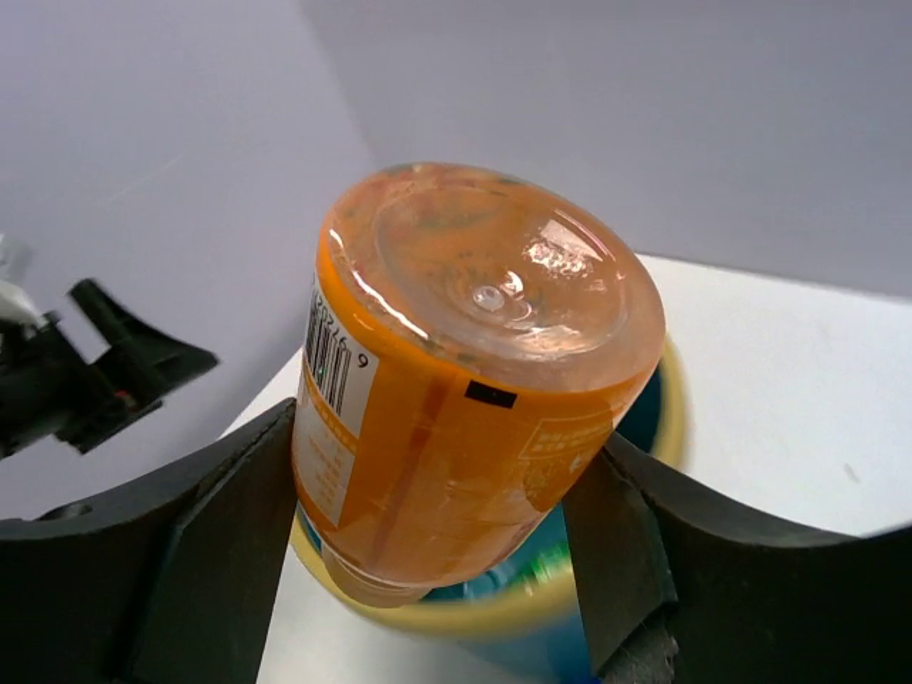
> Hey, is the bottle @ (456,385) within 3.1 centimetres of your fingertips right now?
no
